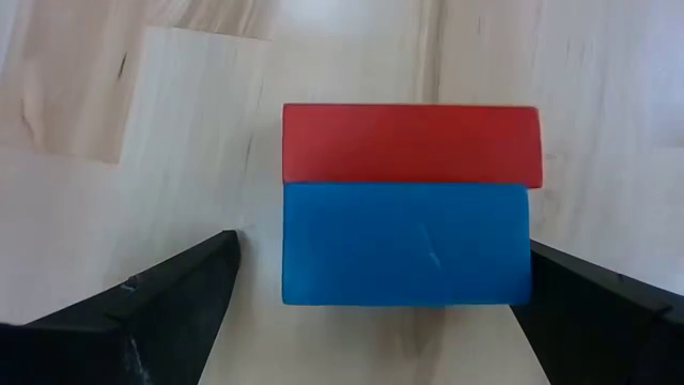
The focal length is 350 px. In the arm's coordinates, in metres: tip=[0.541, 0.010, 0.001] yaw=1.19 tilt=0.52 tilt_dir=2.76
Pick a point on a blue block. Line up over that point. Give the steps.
Blue block: at (406, 244)
Spot straight below the gripper: (373, 248)
Offset right in the picture ≈ 0.005 m
Offset up in the picture ≈ 0.001 m
Picture right, in the arm's axes = (cos(yaw), sin(yaw)) = (cos(1.19), sin(1.19)) = (0.372, 0.928)
Picture up, in the arm's axes = (-sin(yaw), cos(yaw)) = (-0.928, 0.372)
Move = offset right × picture right + offset up × picture up = 0.005 × (0.372, 0.928) + 0.001 × (-0.928, 0.372) = (0.001, 0.005) m
Target = tip + move = (0.541, 0.010) + (0.001, 0.005) = (0.542, 0.015) m
Length of the move = √(0.001² + 0.005²) = 0.005 m
Lined up before the move (within 0.02 m)? 0.005 < 0.02, so yes
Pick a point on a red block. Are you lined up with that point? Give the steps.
Red block: at (410, 143)
Spot straight below the gripper: (373, 248)
Offset right in the picture ≈ 0.009 m
Offset up in the picture ≈ 0.029 m
Picture right, in the arm's axes = (cos(yaw), sin(yaw)) = (cos(1.19), sin(1.19)) = (0.372, 0.928)
Picture up, in the arm's axes = (-sin(yaw), cos(yaw)) = (-0.928, 0.372)
Move = offset right × picture right + offset up × picture up = 0.009 × (0.372, 0.928) + 0.029 × (-0.928, 0.372) = (-0.024, 0.019) m
Target = tip + move = (0.541, 0.010) + (-0.024, 0.019) = (0.517, 0.029) m
Length of the move = √((-0.024)² + 0.019²) = 0.031 m
Lined up (within 0.02 m)? 0.031 ≥ 0.02, so no
